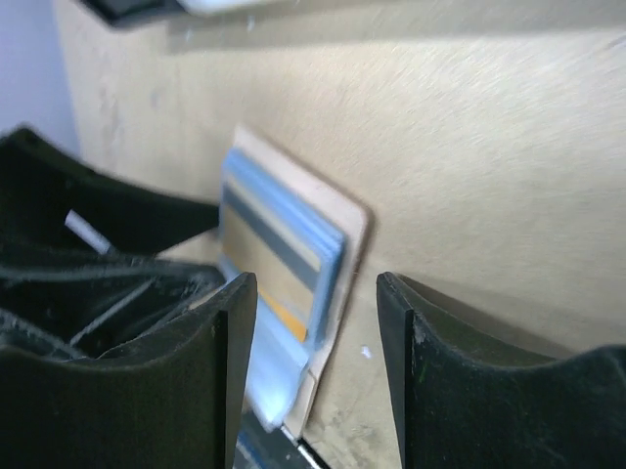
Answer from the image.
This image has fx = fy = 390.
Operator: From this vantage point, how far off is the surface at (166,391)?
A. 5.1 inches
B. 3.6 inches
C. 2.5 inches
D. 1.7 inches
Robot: C
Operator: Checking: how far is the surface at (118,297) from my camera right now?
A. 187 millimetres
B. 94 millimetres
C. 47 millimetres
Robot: A
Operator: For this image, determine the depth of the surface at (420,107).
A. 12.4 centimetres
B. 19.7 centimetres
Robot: A
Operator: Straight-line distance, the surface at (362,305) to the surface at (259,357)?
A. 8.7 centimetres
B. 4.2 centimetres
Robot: A
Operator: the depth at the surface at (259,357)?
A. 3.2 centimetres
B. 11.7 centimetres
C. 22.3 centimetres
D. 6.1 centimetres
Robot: C
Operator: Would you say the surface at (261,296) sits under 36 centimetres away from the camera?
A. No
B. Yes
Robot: B
